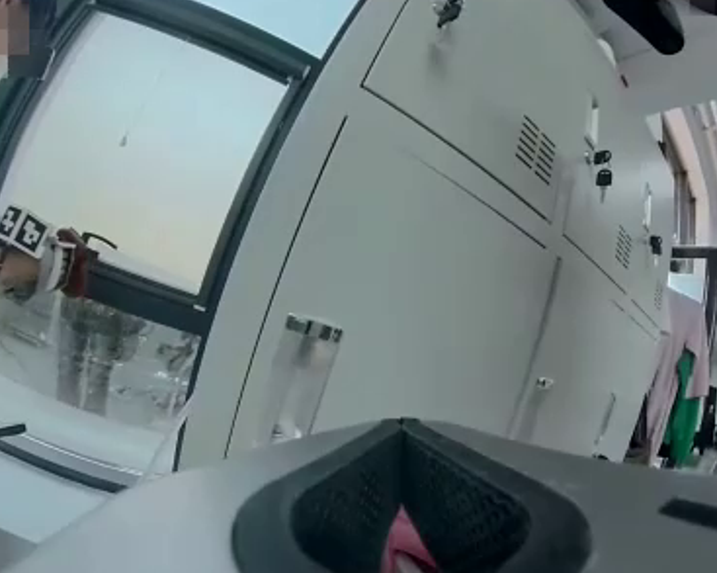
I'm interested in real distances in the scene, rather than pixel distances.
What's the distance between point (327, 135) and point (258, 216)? 76 mm
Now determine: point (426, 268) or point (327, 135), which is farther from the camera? point (426, 268)
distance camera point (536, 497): 54 mm
